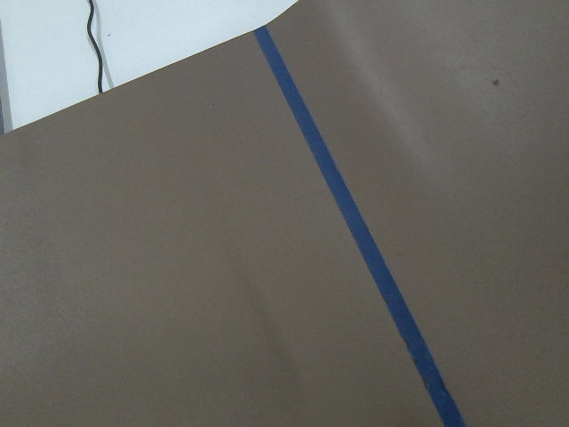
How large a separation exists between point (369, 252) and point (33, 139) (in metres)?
0.257

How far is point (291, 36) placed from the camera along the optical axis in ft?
0.996

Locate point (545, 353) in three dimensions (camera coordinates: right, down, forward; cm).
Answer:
(13.8, 7.3, 21.7)

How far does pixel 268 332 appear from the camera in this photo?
241 mm

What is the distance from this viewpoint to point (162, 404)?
23.8cm

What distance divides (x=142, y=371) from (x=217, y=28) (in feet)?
1.092

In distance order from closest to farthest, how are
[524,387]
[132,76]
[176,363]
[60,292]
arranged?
[524,387], [176,363], [60,292], [132,76]

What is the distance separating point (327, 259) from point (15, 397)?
208 millimetres

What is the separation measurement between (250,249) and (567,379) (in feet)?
0.608

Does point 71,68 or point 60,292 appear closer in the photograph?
point 60,292

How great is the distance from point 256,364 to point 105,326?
0.324 feet

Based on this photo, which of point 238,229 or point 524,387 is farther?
point 238,229

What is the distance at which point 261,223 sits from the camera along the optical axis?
26.2 cm

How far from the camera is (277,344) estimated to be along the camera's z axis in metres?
0.238

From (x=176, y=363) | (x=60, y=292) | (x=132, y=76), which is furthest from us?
(x=132, y=76)

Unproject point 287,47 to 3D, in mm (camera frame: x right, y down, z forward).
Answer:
(2, -123, 301)

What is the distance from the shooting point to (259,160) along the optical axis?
0.907ft

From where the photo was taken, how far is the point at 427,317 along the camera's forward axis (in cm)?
23.1

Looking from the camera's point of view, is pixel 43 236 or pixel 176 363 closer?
pixel 176 363

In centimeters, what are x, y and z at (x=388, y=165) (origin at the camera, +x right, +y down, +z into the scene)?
(6.5, -3.2, 26.2)

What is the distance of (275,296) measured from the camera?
0.809 ft

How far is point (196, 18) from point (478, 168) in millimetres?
326

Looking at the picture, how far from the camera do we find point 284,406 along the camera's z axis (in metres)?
0.227
